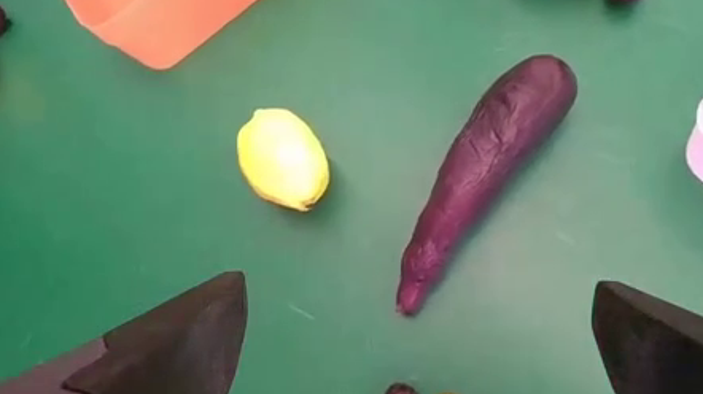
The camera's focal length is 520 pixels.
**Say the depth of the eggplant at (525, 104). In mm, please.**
The depth is 276 mm.

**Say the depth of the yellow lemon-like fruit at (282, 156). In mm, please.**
The depth is 295 mm.

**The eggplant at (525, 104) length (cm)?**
around 14.4 cm

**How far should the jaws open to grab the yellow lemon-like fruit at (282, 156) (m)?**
I'd estimate 0.062 m.

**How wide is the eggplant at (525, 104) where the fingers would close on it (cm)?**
Roughly 3.4 cm.

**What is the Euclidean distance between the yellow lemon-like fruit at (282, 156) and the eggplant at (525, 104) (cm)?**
Around 13.7 cm.

